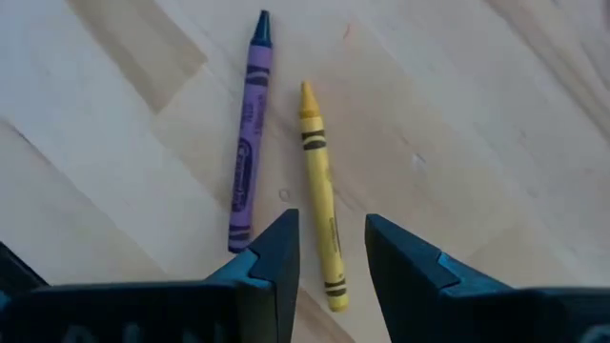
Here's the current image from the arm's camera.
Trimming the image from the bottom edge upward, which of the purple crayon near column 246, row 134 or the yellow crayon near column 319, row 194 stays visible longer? the purple crayon
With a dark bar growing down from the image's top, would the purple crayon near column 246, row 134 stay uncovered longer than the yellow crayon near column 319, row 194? no
